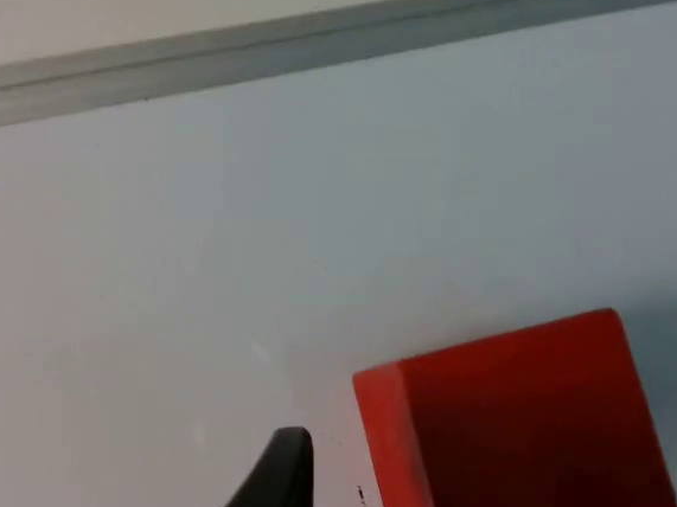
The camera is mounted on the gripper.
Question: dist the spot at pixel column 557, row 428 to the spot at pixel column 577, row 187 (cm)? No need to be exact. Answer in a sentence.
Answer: Going straight from the spot at pixel column 557, row 428 to the spot at pixel column 577, row 187 covers 10 centimetres.

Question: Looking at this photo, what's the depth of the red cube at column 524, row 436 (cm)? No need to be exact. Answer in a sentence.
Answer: The z-distance from the camera to the red cube at column 524, row 436 is 15 centimetres.

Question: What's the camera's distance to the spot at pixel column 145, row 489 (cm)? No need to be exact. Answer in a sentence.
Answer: The spot at pixel column 145, row 489 appears at a camera distance of 19 centimetres.

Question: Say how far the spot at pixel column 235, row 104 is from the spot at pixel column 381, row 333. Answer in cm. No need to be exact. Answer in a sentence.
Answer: The actual distance between the spot at pixel column 235, row 104 and the spot at pixel column 381, row 333 is close to 8 centimetres.

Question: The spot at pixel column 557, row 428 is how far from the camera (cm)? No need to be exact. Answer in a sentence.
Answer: From the viewpoint of this photo, the spot at pixel column 557, row 428 is 15 centimetres away.

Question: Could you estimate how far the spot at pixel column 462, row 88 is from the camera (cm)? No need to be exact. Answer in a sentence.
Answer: The camera is separated from the spot at pixel column 462, row 88 by 23 centimetres.

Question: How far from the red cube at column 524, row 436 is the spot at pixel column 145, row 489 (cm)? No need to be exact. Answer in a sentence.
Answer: The distance of the spot at pixel column 145, row 489 from the red cube at column 524, row 436 is about 10 centimetres.

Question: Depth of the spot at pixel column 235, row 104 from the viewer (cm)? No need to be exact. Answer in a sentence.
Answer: The spot at pixel column 235, row 104 has a depth from the camera of 22 centimetres.

